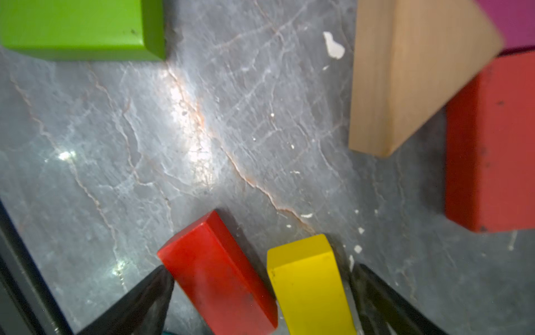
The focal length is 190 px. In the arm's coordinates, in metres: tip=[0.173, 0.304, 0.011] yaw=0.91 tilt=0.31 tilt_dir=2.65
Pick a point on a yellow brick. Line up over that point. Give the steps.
Yellow brick: at (309, 284)
Spot straight below the gripper: (263, 273)
Error right in the image ≈ 0.021 m
Error up in the image ≈ 0.005 m (measured parallel to the ground, though from here the point appears below the landing spot)
Image right, in the arm's axes = (cos(yaw), sin(yaw)) = (cos(0.91), sin(0.91)) = (0.614, 0.790)
Image up, in the arm's axes = (-sin(yaw), cos(yaw)) = (-0.790, 0.614)
Move = error right × image right + error up × image up = 0.021 × (0.614, 0.790) + 0.005 × (-0.790, 0.614) = (0.009, 0.020) m
Target = tip + move = (0.173, 0.304) + (0.009, 0.020) = (0.182, 0.324) m
Distance to move = √(0.009² + 0.020²) = 0.022 m
Lined up already (within 0.02 m)? 0.022 ≥ 0.02, so no
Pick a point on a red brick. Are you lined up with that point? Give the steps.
Red brick: at (217, 272)
Spot straight below the gripper: (263, 273)
Error right in the image ≈ -0.020 m
Error up in the image ≈ 0.009 m
Image right, in the arm's axes = (cos(yaw), sin(yaw)) = (cos(0.91), sin(0.91)) = (0.614, 0.790)
Image up, in the arm's axes = (-sin(yaw), cos(yaw)) = (-0.790, 0.614)
Move = error right × image right + error up × image up = -0.020 × (0.614, 0.790) + 0.009 × (-0.790, 0.614) = (-0.019, -0.010) m
Target = tip + move = (0.173, 0.304) + (-0.019, -0.010) = (0.154, 0.294) m
Distance to move = √((-0.019)² + (-0.010)²) = 0.021 m
Lined up (within 0.02 m)? 0.021 ≥ 0.02, so no
